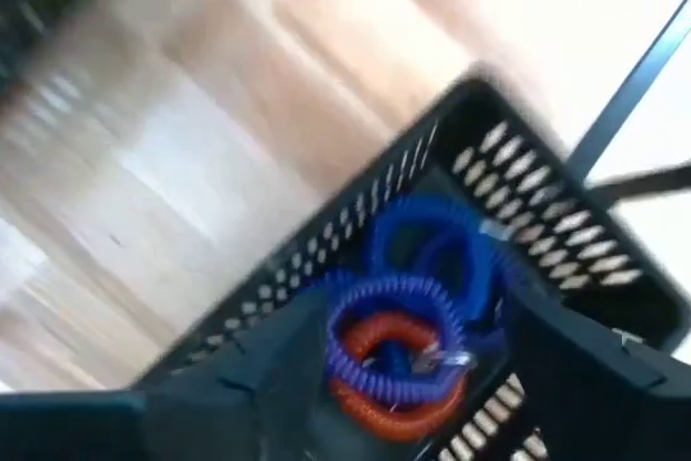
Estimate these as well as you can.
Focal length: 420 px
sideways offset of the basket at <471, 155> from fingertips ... 2.3 cm right
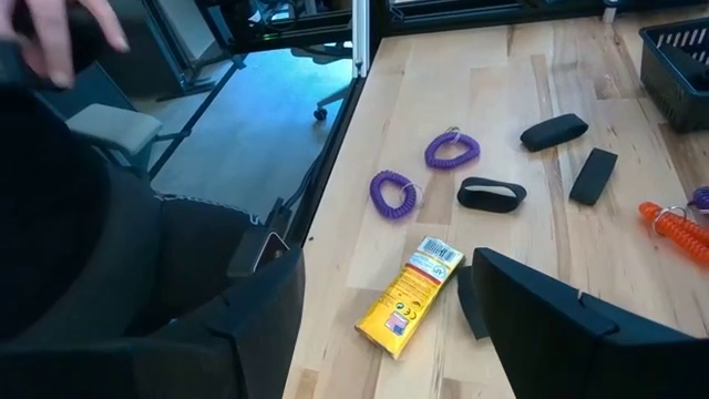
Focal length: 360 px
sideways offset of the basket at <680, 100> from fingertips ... 26.0 cm right
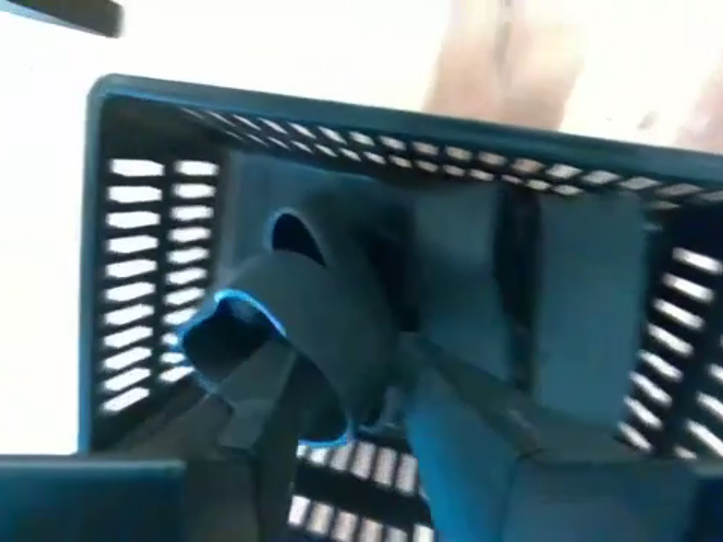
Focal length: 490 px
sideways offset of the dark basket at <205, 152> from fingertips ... 3.9 cm left
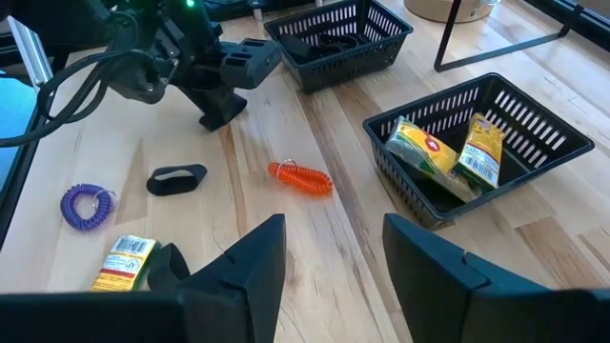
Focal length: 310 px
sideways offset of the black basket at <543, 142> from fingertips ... 20.1 cm right
